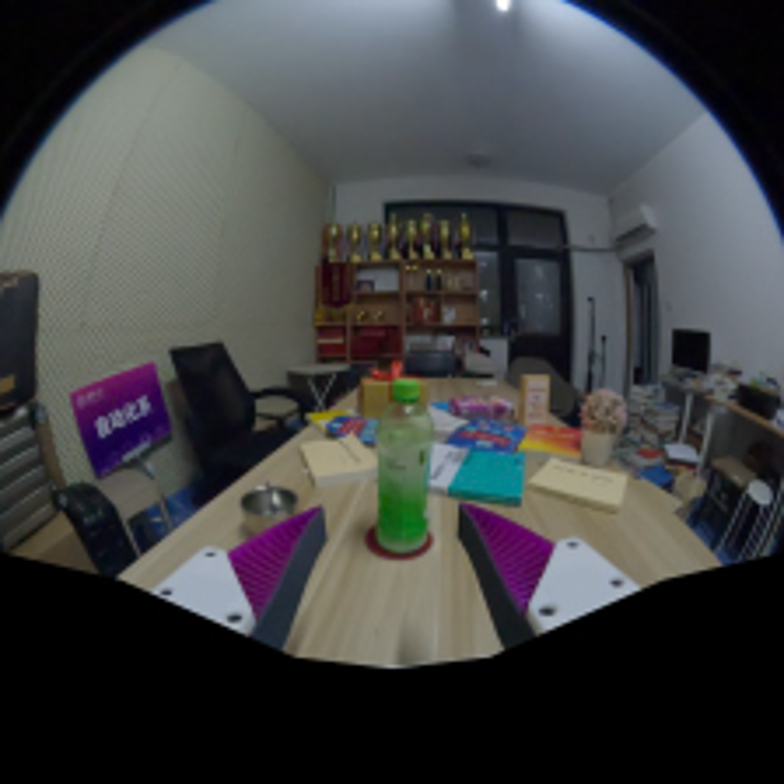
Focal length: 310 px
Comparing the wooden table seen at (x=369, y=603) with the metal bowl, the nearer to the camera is the wooden table.
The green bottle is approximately 5.1 centimeters in width.
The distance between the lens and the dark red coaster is 33.5 centimeters.
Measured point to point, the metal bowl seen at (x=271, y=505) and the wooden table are 17.4 centimeters apart.
